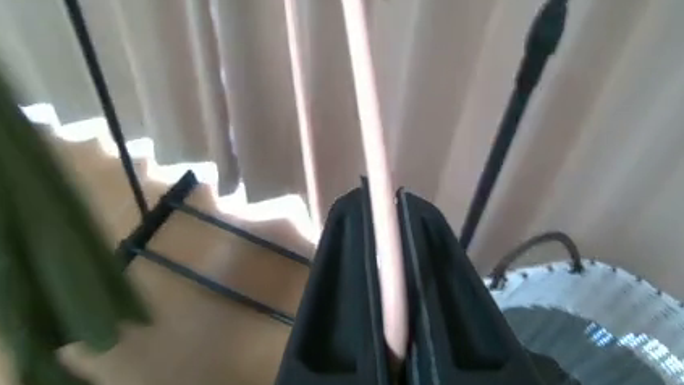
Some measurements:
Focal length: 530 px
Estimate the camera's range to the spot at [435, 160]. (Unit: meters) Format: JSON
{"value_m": 1.078}
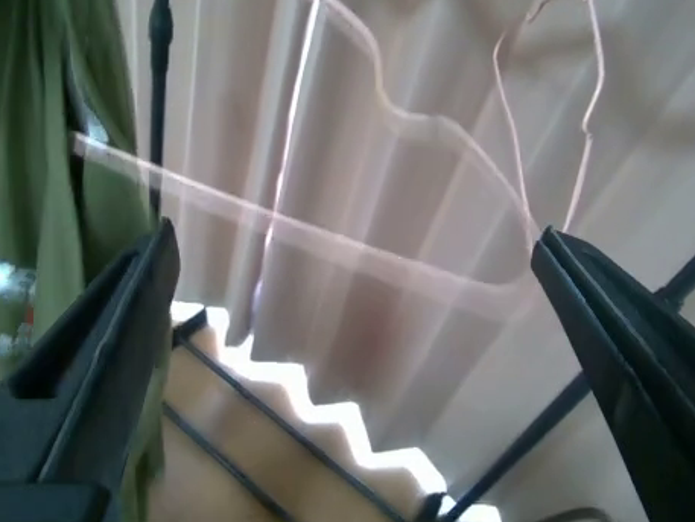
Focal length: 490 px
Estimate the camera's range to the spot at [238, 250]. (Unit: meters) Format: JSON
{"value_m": 1.073}
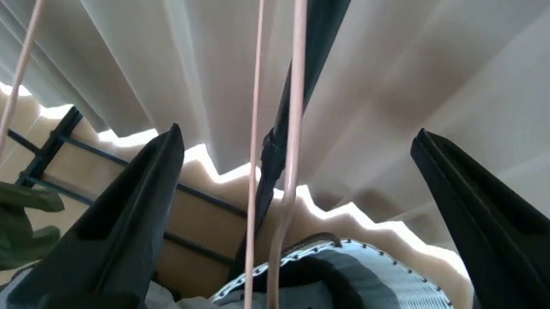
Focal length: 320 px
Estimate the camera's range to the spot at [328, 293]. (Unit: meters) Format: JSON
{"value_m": 0.885}
